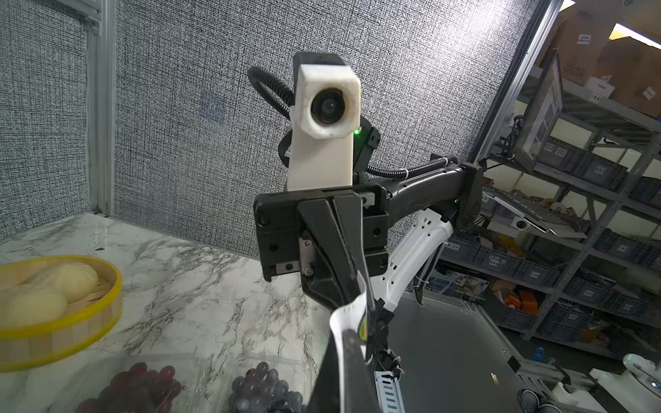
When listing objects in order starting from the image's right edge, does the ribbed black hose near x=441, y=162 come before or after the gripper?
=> Before.
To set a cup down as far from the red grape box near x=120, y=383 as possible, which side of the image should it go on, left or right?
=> Right.
